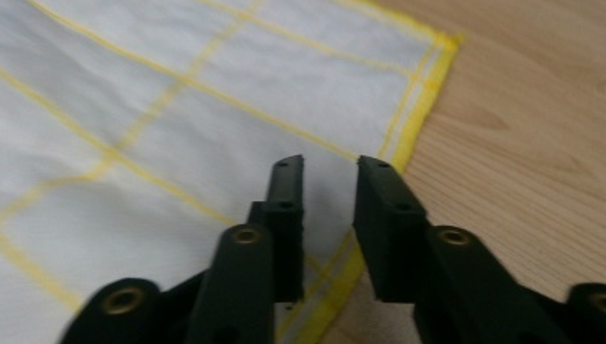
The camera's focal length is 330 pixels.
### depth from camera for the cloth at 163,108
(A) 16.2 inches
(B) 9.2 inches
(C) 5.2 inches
C

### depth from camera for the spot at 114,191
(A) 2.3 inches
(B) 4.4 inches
B

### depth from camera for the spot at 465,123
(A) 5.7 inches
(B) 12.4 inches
A

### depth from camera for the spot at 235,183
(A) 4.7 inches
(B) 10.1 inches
A

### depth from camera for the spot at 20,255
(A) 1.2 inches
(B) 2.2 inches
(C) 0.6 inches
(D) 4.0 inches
D

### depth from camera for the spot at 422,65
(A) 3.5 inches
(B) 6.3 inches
B

